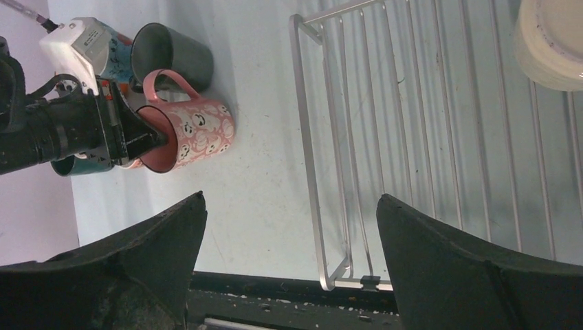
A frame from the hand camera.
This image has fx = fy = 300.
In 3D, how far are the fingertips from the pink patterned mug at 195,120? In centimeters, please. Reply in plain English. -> Straight-line range from the fingertips to the pink patterned mug at 195,120: 27.4 cm.
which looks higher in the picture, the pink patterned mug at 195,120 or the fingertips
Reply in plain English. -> In the picture, the pink patterned mug at 195,120 appears higher than the fingertips.
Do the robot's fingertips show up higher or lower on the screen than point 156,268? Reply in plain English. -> In the picture, the robot's fingertips appear higher than point 156,268.
